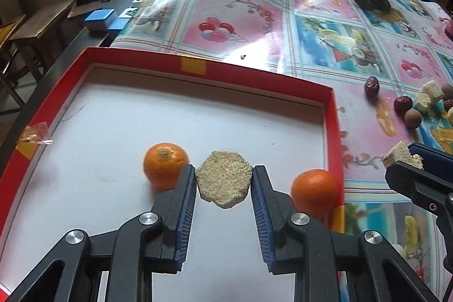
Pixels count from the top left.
### The red tray near <328, 126> lands on which side, right or left, if the image is flipped side-to-side?
Left

### To push the red tray near <328, 126> off the nearer of the photo's left and right edges, which side of it do I poke, right or left?
Left

